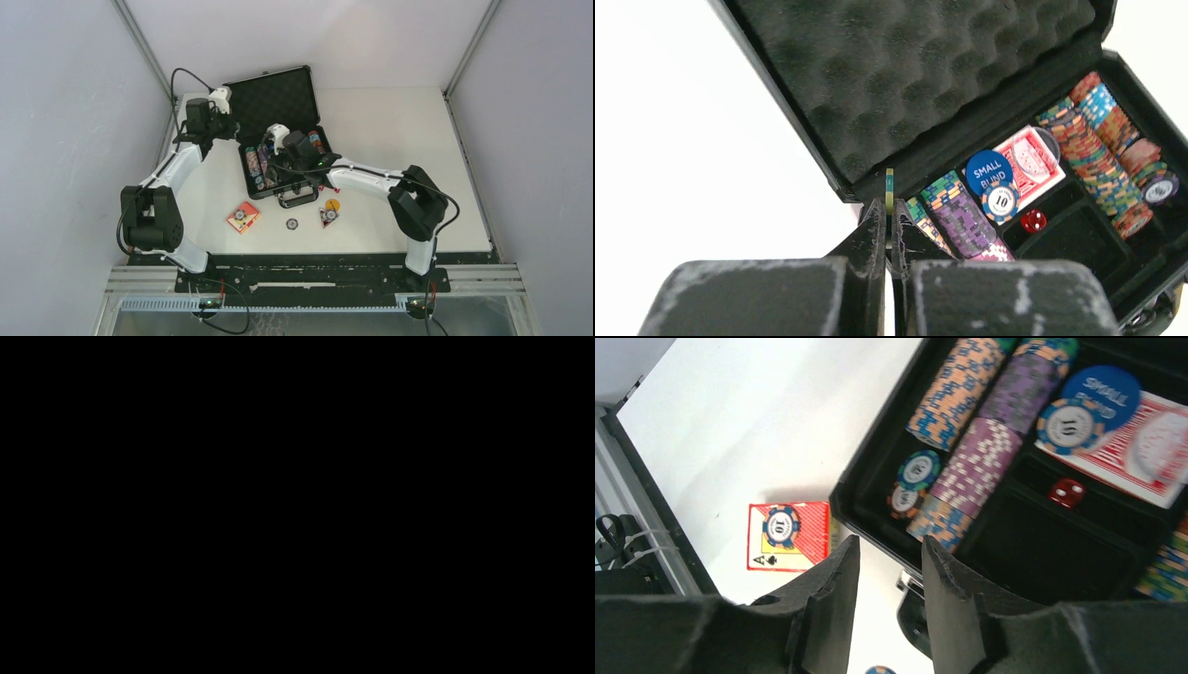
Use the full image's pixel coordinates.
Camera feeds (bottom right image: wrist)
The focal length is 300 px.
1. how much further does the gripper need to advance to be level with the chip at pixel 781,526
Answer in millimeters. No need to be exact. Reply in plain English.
Projected onto the approach axis, the distance from the fingertips to the chip at pixel 781,526 comes to 84 millimeters.
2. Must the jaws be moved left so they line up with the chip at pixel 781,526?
Yes
